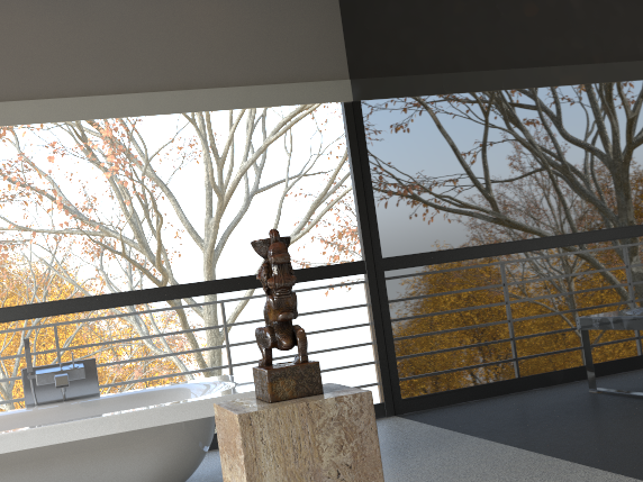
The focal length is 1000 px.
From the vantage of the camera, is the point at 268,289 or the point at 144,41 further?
the point at 144,41

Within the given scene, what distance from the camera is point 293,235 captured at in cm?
2055

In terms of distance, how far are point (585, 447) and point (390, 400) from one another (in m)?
2.61

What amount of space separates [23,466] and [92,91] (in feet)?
8.84

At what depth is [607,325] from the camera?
13.0 ft

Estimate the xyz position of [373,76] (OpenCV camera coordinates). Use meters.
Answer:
(0.34, -1.05, 6.40)

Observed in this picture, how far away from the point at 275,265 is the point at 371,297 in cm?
464

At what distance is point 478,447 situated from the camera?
5123mm

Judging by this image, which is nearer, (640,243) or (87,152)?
(640,243)

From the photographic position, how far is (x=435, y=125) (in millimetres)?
5492

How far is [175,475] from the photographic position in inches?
194

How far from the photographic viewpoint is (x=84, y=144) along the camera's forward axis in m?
17.1

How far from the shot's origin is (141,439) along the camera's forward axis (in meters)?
4.73

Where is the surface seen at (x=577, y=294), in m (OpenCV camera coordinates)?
(1.09, 0.23, 4.19)

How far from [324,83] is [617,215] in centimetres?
337

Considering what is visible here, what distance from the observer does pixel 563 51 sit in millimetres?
4058

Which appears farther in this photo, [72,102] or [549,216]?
[72,102]

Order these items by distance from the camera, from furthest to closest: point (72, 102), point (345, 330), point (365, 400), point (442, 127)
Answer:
point (345, 330) > point (72, 102) > point (442, 127) > point (365, 400)

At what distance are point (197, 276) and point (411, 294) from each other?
2.63m

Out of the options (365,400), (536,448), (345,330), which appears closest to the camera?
(365,400)

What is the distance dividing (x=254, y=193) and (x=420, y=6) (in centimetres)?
1575

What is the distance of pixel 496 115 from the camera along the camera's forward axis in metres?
4.74

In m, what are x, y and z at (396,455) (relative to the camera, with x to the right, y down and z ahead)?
(0.40, 1.14, 5.26)
